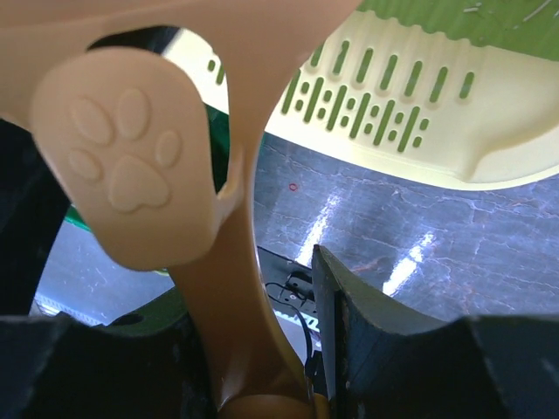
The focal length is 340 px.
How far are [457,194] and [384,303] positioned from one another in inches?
9.66

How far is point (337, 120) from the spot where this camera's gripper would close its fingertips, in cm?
8.1

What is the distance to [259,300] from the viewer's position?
0.271ft

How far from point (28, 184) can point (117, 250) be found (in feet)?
0.08

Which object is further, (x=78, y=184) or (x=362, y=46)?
(x=362, y=46)

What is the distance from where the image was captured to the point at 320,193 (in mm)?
337

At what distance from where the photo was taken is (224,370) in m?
0.09

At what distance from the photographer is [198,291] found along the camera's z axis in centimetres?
7.8

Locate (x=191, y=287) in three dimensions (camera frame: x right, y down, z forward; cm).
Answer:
(-2.0, 1.8, 7.7)

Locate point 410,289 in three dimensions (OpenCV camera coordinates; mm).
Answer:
(151, 90, 386)

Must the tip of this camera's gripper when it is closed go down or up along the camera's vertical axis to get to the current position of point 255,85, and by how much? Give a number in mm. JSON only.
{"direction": "up", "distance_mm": 44}

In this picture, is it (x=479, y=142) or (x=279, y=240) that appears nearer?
(x=479, y=142)

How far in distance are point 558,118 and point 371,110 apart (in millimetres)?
78

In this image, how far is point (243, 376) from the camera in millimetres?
91

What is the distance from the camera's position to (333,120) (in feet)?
0.60

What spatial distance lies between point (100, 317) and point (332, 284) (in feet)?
2.49

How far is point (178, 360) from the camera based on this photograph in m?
0.06

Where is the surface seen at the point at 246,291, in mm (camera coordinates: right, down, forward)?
(-7, 19, 81)

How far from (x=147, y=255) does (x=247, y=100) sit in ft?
0.12

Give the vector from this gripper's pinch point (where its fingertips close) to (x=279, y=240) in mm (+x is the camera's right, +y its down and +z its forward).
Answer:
(4, 17, 250)

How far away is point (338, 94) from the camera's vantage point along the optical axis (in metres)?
0.17

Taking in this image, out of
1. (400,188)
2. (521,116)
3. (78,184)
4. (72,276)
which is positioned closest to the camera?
(78,184)

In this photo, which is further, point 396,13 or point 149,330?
point 396,13

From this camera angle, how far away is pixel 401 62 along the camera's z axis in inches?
6.36

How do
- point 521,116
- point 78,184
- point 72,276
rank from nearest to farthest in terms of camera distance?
point 78,184
point 521,116
point 72,276

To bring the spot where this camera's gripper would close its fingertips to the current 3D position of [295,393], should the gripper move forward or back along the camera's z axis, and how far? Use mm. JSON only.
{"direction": "back", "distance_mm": 56}

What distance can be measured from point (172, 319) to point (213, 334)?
1.5 cm
